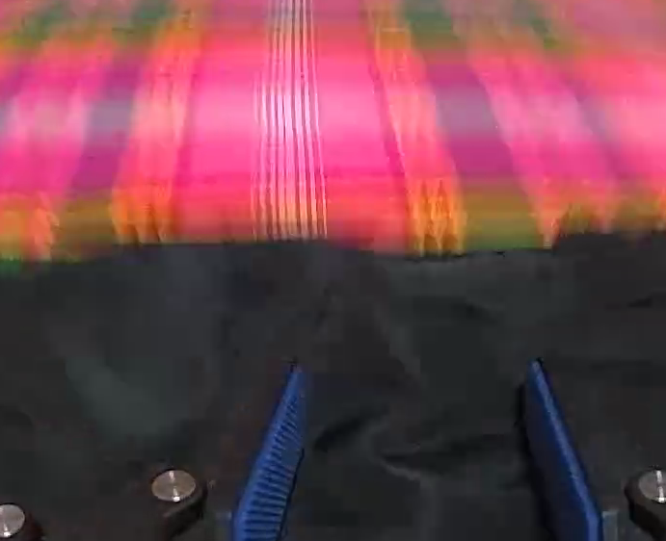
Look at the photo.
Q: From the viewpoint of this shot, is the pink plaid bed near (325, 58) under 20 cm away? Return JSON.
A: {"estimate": false}
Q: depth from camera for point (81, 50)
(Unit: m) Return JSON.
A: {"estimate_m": 0.338}
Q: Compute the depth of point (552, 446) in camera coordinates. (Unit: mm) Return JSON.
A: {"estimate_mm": 91}
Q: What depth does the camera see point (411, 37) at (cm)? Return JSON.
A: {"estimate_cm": 36.9}
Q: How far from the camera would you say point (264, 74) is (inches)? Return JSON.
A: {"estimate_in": 13.1}
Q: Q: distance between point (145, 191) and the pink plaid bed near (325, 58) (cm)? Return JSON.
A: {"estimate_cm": 14.6}
